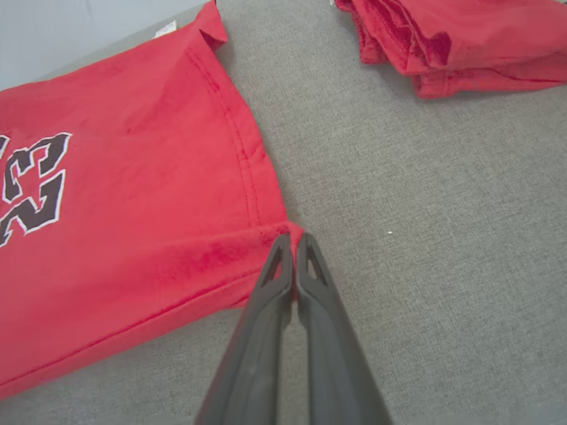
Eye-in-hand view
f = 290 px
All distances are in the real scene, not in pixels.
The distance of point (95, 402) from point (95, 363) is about 2 cm.
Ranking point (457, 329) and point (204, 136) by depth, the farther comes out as point (204, 136).
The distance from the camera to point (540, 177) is 16 cm.
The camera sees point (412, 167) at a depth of 18 cm.
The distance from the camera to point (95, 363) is 18 cm.
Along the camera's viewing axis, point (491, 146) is 18 cm out.
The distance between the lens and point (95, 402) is 17 cm.
